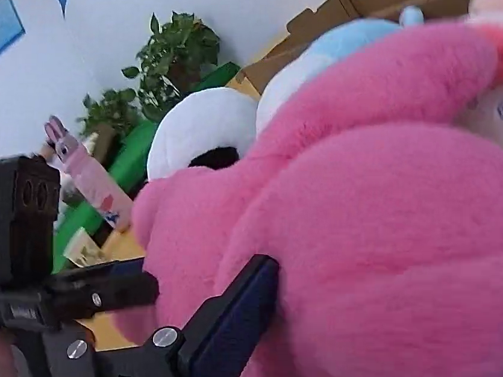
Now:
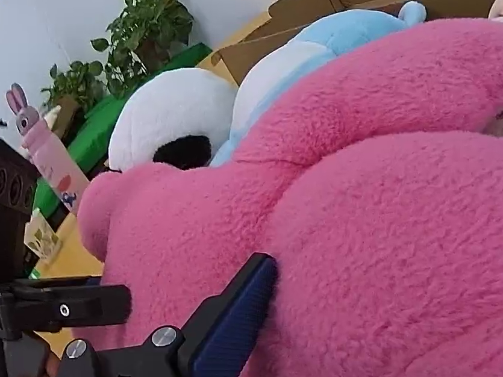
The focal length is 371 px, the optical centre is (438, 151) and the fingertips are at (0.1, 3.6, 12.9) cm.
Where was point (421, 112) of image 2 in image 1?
[387, 109]
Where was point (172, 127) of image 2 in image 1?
[202, 142]
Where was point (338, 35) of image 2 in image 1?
[343, 45]
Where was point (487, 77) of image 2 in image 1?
[443, 73]
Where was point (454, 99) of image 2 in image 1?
[412, 95]
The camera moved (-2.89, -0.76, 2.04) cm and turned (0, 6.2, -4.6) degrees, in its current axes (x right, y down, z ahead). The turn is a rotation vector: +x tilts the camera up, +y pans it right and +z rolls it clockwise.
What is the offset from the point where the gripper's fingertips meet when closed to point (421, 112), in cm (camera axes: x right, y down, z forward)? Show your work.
In image 1: (387, 109)
Lens distortion: small
Corrected for the turn = (387, 109) rotated by (0, -6.2, 4.6) degrees = (349, 102)
Parallax in x = 349 - 421 = -72 px
Pixels from centre = 349 - 438 = -89 px
Depth = (focal length * move right - pixels from centre * move ahead) / parallax = (371 * (-2.89) - (-89) * 2.04) / (-72) = (-1072.19 - (-181.56)) / (-72) = -890.63 / (-72) = 12.4 cm
Right of the camera = (x - centre x) * depth / focal length = (421 - 438) * 12.4 / 371 = -0.6 cm
Down from the camera = (y - centre y) * depth / focal length = (112 - 151) * 12.4 / 371 = -1.3 cm
Offset = (right, down, depth) - fingertips = (-0.6, -1.3, 12.4) - (0.1, 3.6, 12.9) = (-0.7, -4.9, -0.5) cm
Would the fingertips close on that exact spot? no
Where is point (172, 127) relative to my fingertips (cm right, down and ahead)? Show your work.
In image 1: (202, 142)
Lens distortion: too large to triangulate
Depth: about 25.2 cm
Right of the camera: about -22.2 cm
Down from the camera: about -1.9 cm
Offset = (right, down, depth) - fingertips = (-22.2, -1.9, 25.2) - (0.1, 3.6, 12.9) = (-22.3, -5.5, 12.3) cm
Would the fingertips close on that exact spot? no
